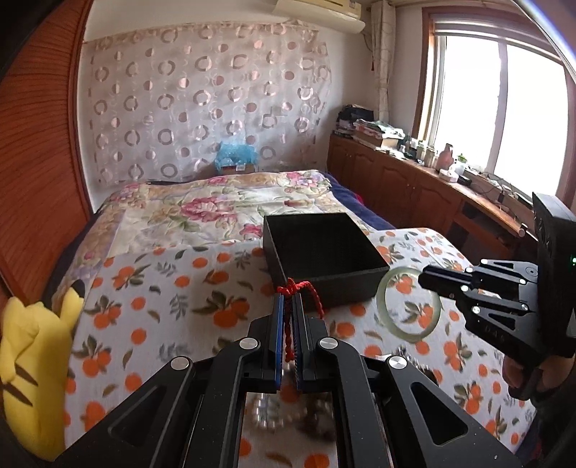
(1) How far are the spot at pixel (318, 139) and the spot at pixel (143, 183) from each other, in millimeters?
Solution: They're about 1689 millimeters apart.
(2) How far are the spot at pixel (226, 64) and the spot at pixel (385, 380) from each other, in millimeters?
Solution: They're about 2134 millimeters apart.
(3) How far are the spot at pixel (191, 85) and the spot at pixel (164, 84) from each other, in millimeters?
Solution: They're about 244 millimeters apart.
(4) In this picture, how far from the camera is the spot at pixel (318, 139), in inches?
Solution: 81.8 inches from the camera.
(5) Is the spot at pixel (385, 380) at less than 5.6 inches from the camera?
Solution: yes
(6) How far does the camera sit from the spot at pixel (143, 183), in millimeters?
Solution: It's roughly 1126 millimeters from the lens.
